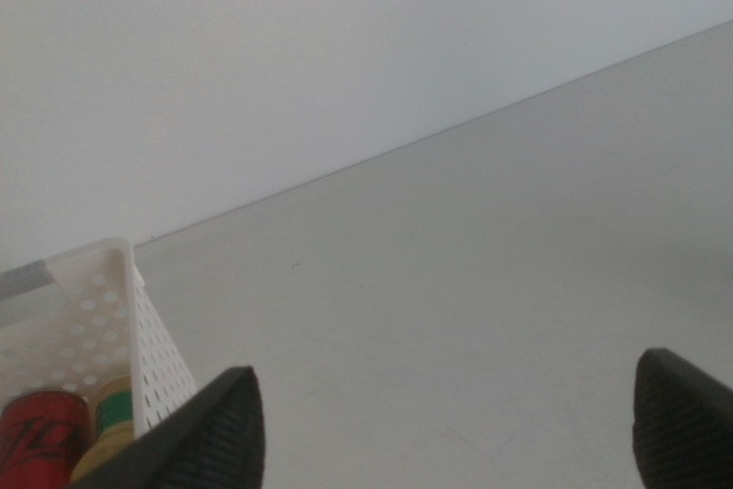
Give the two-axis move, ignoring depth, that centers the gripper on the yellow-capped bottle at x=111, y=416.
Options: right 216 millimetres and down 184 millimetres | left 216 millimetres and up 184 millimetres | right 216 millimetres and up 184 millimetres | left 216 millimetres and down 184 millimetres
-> left 216 millimetres and down 184 millimetres
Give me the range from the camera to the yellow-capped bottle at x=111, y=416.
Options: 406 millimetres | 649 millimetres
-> 406 millimetres
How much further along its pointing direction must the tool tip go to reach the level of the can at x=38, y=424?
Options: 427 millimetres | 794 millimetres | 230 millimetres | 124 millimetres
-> 230 millimetres
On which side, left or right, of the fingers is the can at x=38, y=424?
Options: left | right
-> left
